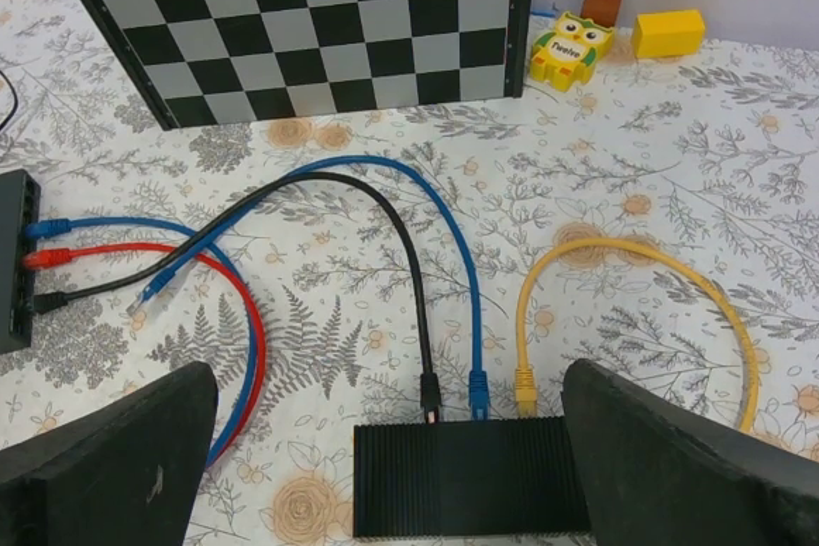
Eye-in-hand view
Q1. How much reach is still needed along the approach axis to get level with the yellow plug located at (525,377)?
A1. 0.127 meters

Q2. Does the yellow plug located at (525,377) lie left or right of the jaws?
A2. right

